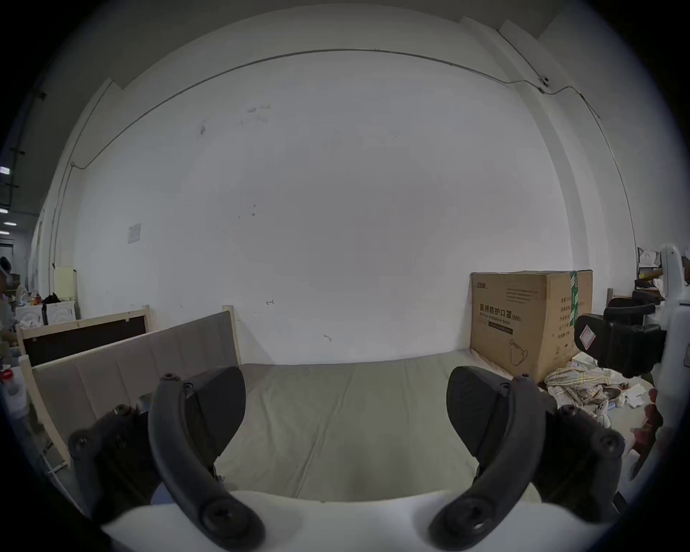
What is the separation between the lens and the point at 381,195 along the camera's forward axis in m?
1.144

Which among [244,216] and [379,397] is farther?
[244,216]

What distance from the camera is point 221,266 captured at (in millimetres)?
1143

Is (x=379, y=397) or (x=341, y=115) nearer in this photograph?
(x=379, y=397)

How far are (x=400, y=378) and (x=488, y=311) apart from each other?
62.8 cm

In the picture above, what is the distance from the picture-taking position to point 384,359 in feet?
3.804

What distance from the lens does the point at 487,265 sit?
45.49 inches

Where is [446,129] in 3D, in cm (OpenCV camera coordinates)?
(74.8, -108.9, 112.7)

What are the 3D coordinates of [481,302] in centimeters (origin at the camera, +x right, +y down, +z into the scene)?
(82.3, 15.6, 105.2)

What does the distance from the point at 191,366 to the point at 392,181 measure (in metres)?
1.445

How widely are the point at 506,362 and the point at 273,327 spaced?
4.325ft

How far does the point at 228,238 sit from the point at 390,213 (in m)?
1.015

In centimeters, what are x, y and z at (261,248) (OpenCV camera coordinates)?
(-50.1, -17.2, 114.4)

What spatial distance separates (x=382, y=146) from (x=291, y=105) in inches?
29.98

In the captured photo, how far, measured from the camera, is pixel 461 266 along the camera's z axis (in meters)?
1.156

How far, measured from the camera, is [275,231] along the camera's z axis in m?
1.144

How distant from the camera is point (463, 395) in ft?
0.237

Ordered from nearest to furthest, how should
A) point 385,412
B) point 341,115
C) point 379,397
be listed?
1. point 385,412
2. point 379,397
3. point 341,115

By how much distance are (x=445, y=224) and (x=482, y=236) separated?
11.67 inches

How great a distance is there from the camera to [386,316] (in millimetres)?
1156

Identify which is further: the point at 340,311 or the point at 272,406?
the point at 340,311

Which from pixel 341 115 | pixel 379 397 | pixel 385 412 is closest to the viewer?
pixel 385 412

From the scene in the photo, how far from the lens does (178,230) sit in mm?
1136
